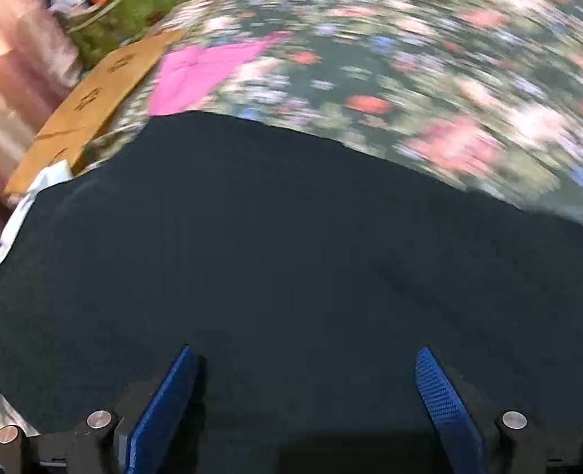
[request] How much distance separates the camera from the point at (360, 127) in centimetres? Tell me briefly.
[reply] Looks like 23.9 centimetres.
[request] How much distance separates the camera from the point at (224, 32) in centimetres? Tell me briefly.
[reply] Looks like 51.2 centimetres.
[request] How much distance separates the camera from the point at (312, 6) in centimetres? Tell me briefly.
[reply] Looks like 49.9 centimetres.
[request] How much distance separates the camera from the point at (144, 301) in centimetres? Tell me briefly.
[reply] Looks like 15.1 centimetres.
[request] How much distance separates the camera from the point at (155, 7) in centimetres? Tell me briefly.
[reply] Looks like 121.3 centimetres.
